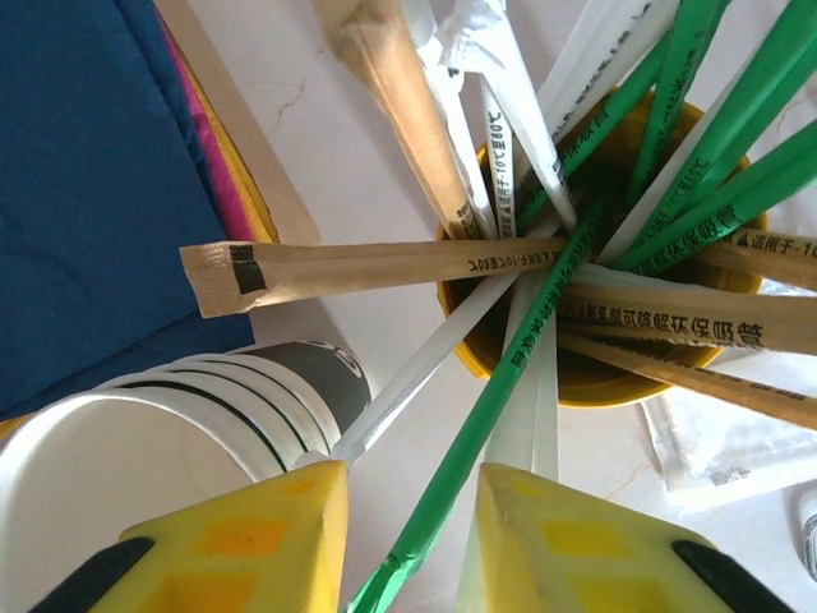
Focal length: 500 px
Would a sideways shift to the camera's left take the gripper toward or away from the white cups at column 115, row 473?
toward
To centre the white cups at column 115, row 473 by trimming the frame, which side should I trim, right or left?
right
